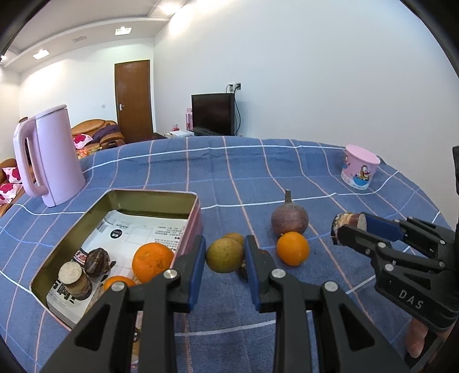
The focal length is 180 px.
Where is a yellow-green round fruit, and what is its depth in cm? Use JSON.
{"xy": [225, 255], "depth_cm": 11.0}
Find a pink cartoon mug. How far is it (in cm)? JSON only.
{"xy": [360, 168], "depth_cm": 31.3}
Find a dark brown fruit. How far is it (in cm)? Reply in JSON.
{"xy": [97, 262], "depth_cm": 13.5}
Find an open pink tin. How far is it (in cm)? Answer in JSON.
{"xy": [161, 198], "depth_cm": 22.9}
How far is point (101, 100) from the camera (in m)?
2.733
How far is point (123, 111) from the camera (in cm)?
322.3
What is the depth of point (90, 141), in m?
2.379
